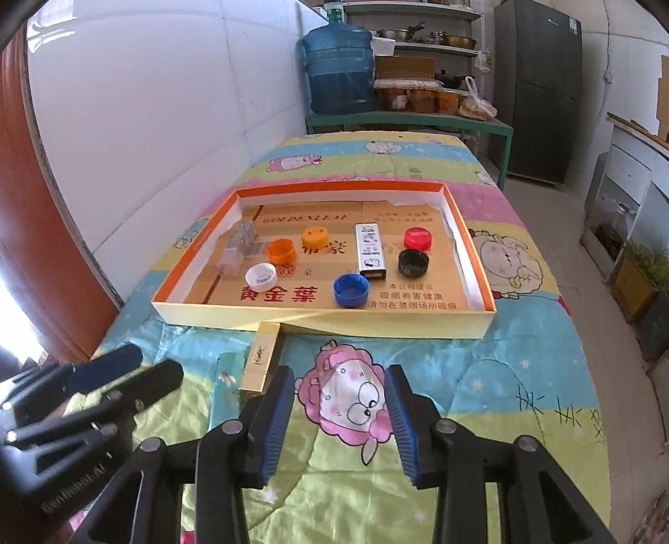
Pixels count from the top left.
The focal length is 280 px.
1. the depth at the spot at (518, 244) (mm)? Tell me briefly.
It's 290 millimetres away.
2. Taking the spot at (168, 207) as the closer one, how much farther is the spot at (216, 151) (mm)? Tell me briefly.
It's 109 millimetres deeper.
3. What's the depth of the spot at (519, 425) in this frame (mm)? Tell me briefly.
Its depth is about 142 millimetres.
